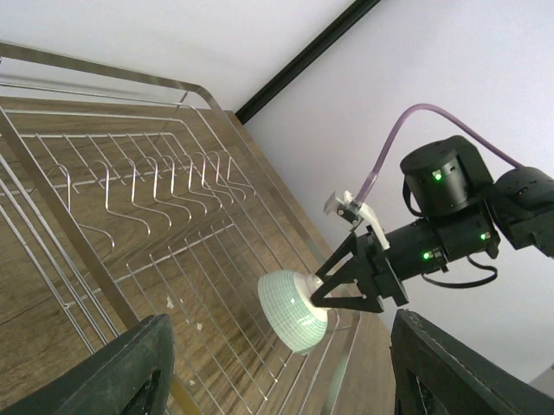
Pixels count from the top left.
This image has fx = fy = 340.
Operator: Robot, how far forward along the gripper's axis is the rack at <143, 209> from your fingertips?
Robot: 31.5 centimetres
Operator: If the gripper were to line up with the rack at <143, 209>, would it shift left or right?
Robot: Left
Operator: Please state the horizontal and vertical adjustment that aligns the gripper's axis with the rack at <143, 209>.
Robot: Left by 17.4 centimetres, then down by 10.7 centimetres
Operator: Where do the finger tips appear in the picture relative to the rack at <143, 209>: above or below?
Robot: Below
